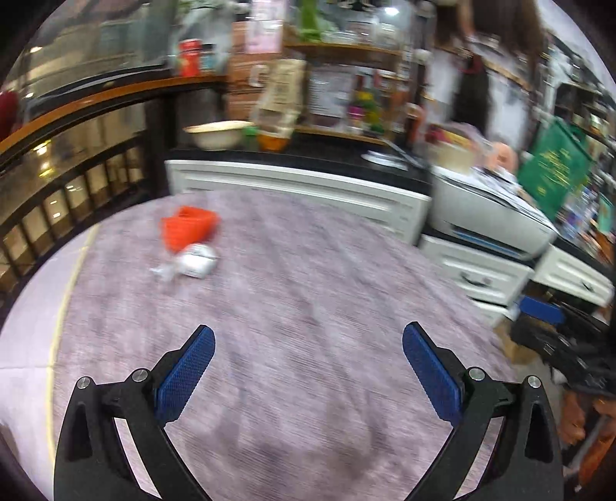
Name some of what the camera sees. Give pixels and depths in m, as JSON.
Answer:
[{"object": "mauve cloth", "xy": [308, 293], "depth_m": 0.261}, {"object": "orange scrap", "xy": [189, 232], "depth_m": 0.283}]

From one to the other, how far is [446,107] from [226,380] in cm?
99.0

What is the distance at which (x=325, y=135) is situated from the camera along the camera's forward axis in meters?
0.69

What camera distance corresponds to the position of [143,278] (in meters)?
0.25

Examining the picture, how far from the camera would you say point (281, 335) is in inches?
8.52

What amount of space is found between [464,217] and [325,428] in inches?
21.19

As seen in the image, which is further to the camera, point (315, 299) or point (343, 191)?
point (343, 191)

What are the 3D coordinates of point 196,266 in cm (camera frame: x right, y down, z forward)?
(-12.8, 0.9, 24.9)

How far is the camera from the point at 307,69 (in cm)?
60.0

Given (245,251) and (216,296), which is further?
(245,251)

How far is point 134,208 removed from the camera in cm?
39.0

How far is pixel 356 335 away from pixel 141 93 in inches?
33.27

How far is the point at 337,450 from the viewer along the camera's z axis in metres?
0.14

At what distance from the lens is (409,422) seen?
5.95 inches

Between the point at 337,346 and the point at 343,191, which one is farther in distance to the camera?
the point at 343,191

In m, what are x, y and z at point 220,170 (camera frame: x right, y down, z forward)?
(-0.249, -0.248, 0.604)

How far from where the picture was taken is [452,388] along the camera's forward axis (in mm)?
61

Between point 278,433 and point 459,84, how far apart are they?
3.373ft
